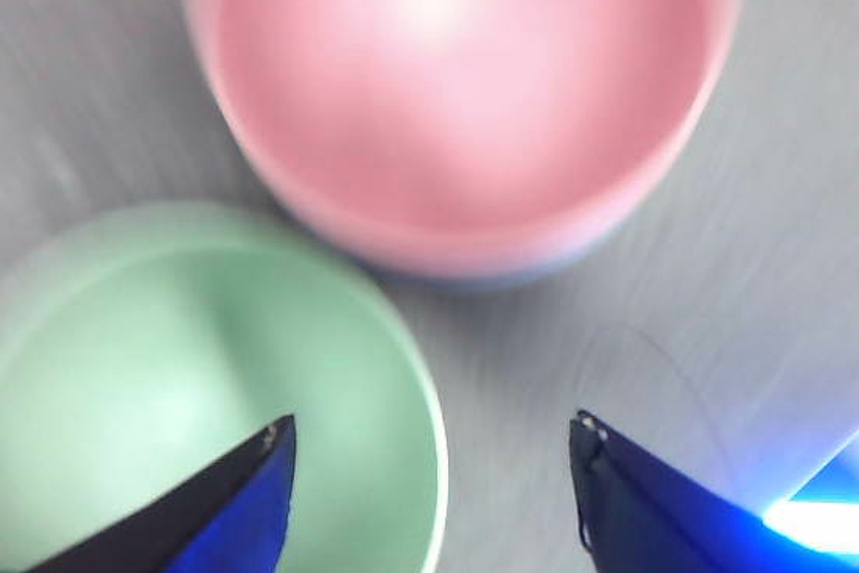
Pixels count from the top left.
Need to know: does aligning with the green bowl located at <168, 327> require a leftward move of the jaws? Yes or no? Answer: yes
How far ahead of your fingertips is the green bowl located at <168, 327>, counting only the way the gripper faces? Answer: around 4.8 in
